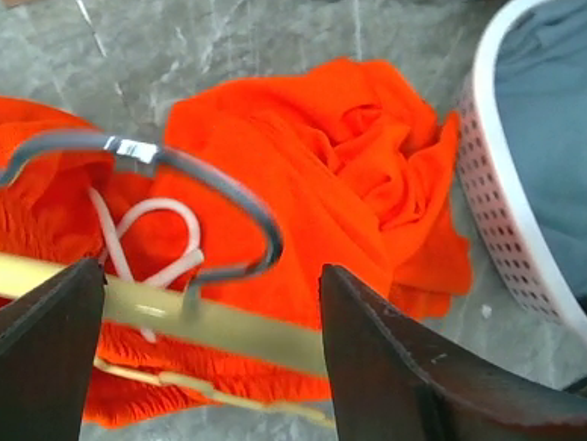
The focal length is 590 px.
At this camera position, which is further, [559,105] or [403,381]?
[559,105]

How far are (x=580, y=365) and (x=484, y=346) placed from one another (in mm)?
75

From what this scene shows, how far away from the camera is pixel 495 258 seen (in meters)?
0.414

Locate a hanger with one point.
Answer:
(224,326)

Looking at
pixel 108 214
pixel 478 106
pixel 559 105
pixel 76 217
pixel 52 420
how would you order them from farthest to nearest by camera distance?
pixel 559 105, pixel 478 106, pixel 108 214, pixel 76 217, pixel 52 420

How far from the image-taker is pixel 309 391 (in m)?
0.319

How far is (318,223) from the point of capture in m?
0.326

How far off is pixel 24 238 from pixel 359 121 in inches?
9.33

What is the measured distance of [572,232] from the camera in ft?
1.358

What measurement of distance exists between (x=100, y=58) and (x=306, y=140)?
14.8cm

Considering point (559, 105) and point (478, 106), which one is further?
point (559, 105)

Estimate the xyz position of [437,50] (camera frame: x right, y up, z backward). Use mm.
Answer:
(106, 125, -444)

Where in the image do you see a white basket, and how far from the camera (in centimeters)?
(478, 194), 39.7 centimeters

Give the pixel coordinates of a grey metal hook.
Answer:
(209, 179)

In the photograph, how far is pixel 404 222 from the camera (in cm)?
36.6

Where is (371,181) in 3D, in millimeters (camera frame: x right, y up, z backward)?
(45, 23, -350)

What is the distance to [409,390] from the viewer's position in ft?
0.252

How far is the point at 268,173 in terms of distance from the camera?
33.2 cm

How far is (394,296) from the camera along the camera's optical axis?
38.0 centimetres

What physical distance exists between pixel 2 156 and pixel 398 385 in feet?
0.539
